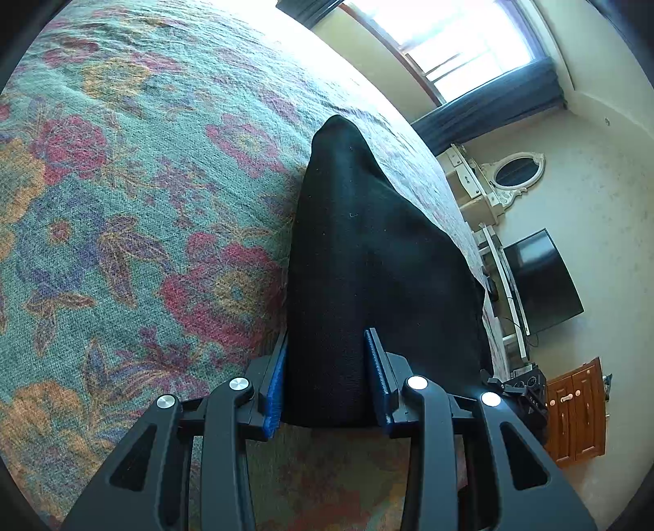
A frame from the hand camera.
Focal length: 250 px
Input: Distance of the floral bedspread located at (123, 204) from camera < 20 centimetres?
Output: Yes
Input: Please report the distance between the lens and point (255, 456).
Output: 10.9 centimetres or so.
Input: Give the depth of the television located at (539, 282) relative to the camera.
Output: It's roughly 146.0 centimetres from the lens.
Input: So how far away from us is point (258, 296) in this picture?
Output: 14.8 centimetres.
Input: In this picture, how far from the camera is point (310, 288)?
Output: It's about 12.3 centimetres away.
